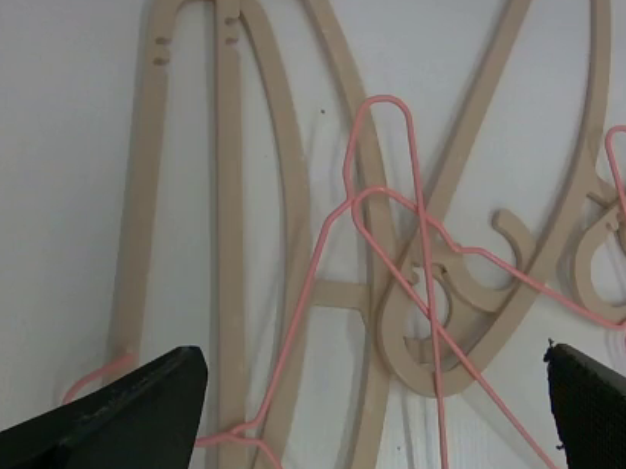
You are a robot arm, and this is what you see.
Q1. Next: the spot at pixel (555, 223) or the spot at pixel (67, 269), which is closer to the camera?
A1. spot at pixel (67, 269)

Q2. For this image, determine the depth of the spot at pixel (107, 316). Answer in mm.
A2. 357

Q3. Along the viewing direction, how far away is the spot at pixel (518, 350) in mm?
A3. 404

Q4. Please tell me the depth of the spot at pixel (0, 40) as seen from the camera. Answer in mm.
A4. 391

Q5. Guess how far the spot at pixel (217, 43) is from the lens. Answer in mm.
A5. 417

